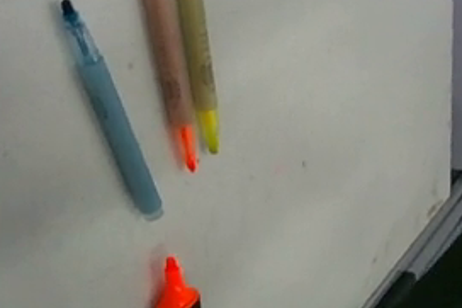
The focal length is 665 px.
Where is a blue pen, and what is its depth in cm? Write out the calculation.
Position in the image: (112, 111)
Opposite edges: (62, 0), (153, 218)
Apparent size = √((153 - 62)² + (218 - 0)²) = 236 px
Real size ≈ 10.3 cm
Depth = focal length × real size / apparent size = 665 × 10.3 / 236 = 29.0 cm
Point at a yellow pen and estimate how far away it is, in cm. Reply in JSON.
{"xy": [192, 31], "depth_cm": 31.2}
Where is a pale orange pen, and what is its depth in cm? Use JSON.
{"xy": [163, 51], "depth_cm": 30.2}
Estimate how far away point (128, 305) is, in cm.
31.8
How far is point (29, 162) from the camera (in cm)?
25.6
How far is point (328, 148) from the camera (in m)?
0.471
